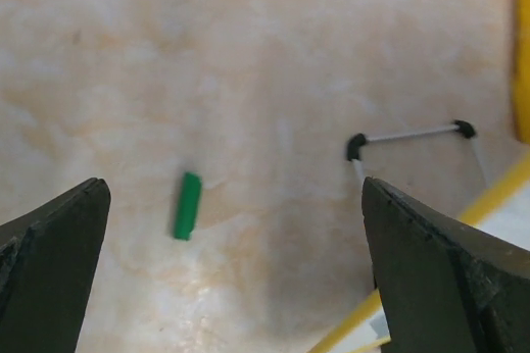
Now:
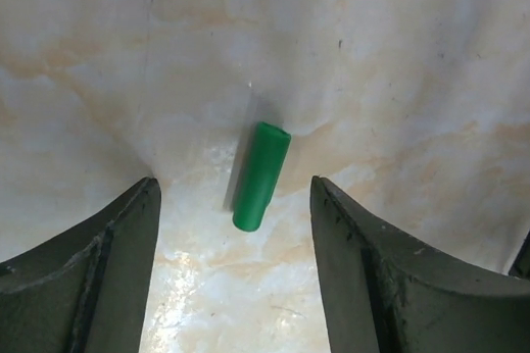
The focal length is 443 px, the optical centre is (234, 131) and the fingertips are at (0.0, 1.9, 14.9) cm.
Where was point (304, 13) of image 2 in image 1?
[202, 121]
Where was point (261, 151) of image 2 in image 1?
[187, 189]
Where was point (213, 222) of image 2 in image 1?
[161, 242]
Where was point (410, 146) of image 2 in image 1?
[275, 204]
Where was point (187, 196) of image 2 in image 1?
[146, 220]
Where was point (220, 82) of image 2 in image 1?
[163, 150]
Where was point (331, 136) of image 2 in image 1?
[226, 191]
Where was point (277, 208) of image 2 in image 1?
[200, 237]
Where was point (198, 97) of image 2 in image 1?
[153, 157]
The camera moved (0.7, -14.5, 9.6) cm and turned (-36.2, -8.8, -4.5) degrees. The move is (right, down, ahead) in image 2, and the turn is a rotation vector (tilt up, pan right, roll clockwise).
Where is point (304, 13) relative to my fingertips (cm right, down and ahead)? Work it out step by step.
In image 1: (202, 121)
Lens distortion: small
Corrected for the turn = (202, 121) rotated by (36.2, 8.8, 4.5) degrees = (288, -210)
Shift in y = -210 - 13 = -223 px
Pixels from centre = -210 - 131 = -341 px
Depth = (focal length * move down - pixels from centre * move ahead) / shift = (443 * (-14.5) - (-341) * 9.6) / (-223) = (-6423.5 - (-3273.6)) / (-223) = -3149.9 / (-223) = 14.1 cm
Right of the camera = (x - centre x) * depth / focal length = (304 - 234) * 14.1 / 443 = 2.2 cm
Down from the camera = (y - centre y) * depth / focal length = (13 - 131) * 14.1 / 443 = -3.8 cm
From the fingertips = (right, down, depth) - fingertips = (2.2, -3.8, 14.1) - (0.0, 1.9, 14.9) = (2.2, -5.7, -0.8) cm
Between the fingers? no
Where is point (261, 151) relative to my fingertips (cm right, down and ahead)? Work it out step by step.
In image 1: (187, 189)
Lens distortion: small
Corrected for the turn = (187, 189) rotated by (36.2, 8.8, 4.5) degrees = (263, -113)
Shift in y = -113 - 151 = -264 px
Pixels from centre = -113 - 131 = -244 px
Depth = (focal length * move down - pixels from centre * move ahead) / shift = (443 * (-14.5) - (-244) * 9.6) / (-264) = (-6423.5 - (-2342.4)) / (-264) = -4081.1 / (-264) = 15.5 cm
Right of the camera = (x - centre x) * depth / focal length = (261 - 234) * 15.5 / 443 = 0.9 cm
Down from the camera = (y - centre y) * depth / focal length = (151 - 131) * 15.5 / 443 = 0.7 cm
From the fingertips = (right, down, depth) - fingertips = (0.9, 0.7, 15.5) - (0.0, 1.9, 14.9) = (0.9, -1.2, 0.6) cm
Between the fingers? maybe
